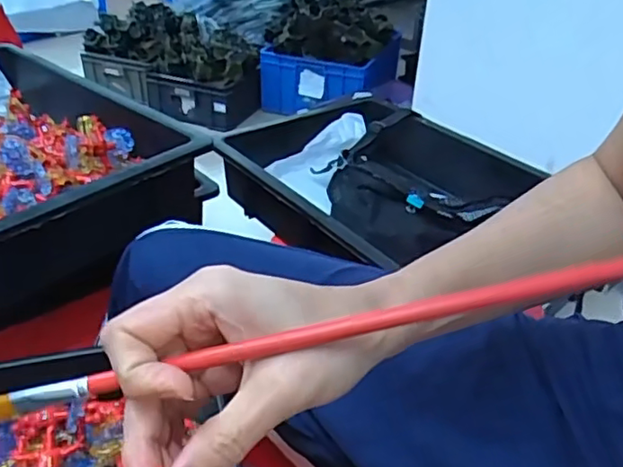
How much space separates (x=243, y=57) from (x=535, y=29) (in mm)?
1032

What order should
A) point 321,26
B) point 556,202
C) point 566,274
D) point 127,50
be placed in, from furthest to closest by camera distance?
point 127,50
point 321,26
point 556,202
point 566,274

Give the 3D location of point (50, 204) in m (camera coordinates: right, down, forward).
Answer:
(-0.217, -0.024, 0.496)

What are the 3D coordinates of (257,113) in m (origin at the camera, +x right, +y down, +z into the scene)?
(-0.212, -0.470, 2.361)

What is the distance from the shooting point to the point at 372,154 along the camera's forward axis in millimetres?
899

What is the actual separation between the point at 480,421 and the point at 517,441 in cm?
2.7

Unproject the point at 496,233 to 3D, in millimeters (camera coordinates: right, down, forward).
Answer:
(98, 0, 324)

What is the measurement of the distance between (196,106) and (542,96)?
1.227 metres

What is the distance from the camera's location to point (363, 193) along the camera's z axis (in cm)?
75.1

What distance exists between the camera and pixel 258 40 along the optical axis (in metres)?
2.647

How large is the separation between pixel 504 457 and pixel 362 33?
2.025 m

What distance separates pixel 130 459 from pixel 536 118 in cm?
171.5

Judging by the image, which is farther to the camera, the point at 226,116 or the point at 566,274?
the point at 226,116

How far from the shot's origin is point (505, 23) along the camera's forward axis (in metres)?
1.646

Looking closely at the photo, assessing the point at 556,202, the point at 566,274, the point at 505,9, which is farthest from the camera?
the point at 505,9

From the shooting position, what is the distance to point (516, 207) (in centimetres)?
33.8

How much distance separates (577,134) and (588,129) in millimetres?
31

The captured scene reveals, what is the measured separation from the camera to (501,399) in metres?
0.435

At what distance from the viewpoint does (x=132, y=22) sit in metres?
2.493

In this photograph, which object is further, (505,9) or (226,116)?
(226,116)

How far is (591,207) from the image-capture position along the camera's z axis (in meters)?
0.345

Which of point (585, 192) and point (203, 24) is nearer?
point (585, 192)

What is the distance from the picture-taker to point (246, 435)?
0.224 meters
